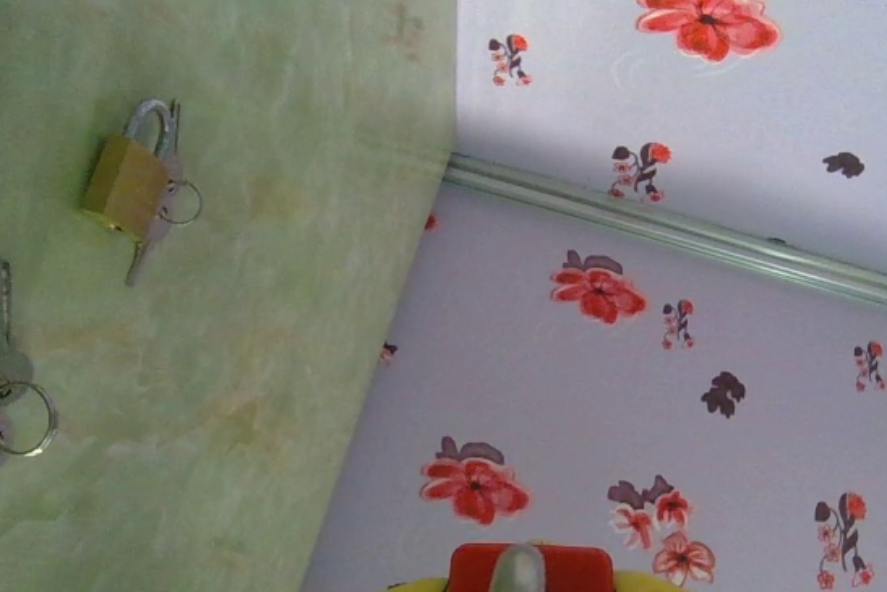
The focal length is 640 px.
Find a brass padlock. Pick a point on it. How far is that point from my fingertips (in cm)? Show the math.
Where the fingertips would meet: at (526, 571), depth ≈ 9.5 cm
Brass padlock: at (132, 177), depth ≈ 18.9 cm
Forward = object depth − fingertip depth = 18.9 − 9.5 = 9.4 cm
Right of the fingertips ≈ -11.7 cm
Down from the fingertips ≈ -8.8 cm
Straight-line distance = √(forward² + right² + down²) = √(9.4² + (-11.7)² + (-8.8)²) = 17.4 cm
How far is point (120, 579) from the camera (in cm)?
26.3
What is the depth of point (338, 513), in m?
0.67
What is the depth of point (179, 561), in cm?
31.5
